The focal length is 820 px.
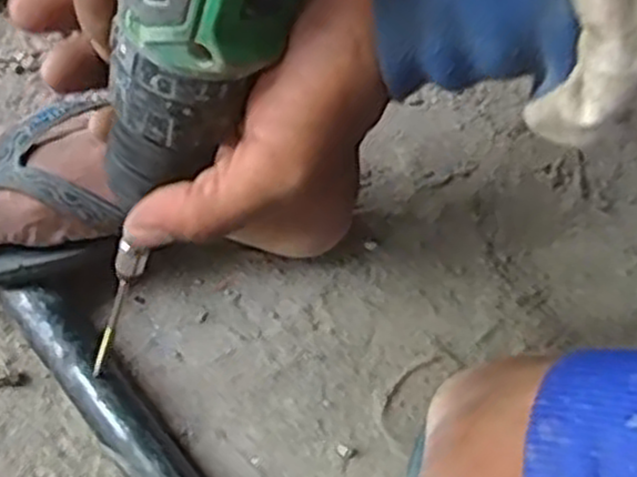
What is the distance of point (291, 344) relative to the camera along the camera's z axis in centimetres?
47.5

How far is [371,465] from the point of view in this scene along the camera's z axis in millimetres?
437

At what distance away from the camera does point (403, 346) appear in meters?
0.485

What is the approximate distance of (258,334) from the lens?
47.6 cm

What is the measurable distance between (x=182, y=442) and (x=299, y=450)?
0.063 meters

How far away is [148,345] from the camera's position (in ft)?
1.505

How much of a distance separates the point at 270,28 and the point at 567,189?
36.4 cm

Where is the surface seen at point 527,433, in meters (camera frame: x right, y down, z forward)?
(0.086, 0.082, 0.349)

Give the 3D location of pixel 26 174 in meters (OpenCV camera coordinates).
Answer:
(-0.151, -0.033, 0.415)

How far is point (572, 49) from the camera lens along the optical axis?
0.236 m

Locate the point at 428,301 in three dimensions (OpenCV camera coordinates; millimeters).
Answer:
(65, 39, 505)

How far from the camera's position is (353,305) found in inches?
19.60

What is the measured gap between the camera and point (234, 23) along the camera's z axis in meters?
0.233

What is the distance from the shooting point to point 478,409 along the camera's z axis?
1.278ft
